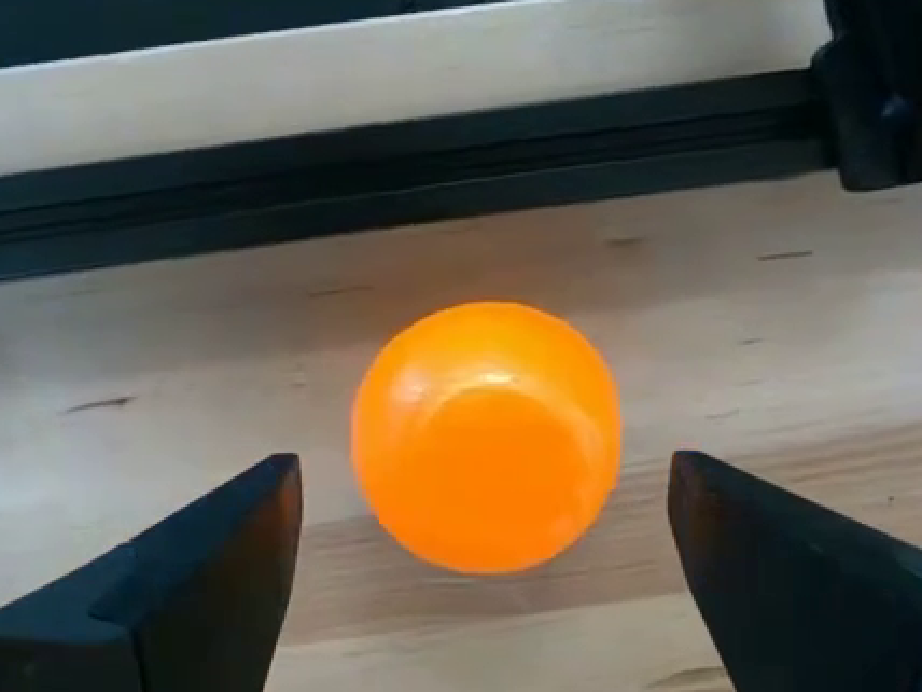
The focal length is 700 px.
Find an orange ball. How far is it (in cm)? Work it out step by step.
Position in the image: (487, 434)
Endpoints: (486, 300), (486, 574)
Span in pixels = 574 - 300 = 274 px
Actual span ≈ 5.0 cm
Depth = focal length × actual span / span in pixels = 700 × 5.0 / 274 = 12.8 cm
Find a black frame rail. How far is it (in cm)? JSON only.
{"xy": [369, 177], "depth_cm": 14.2}
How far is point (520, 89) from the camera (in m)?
0.151
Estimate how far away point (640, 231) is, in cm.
15.7
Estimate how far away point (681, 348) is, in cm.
16.1
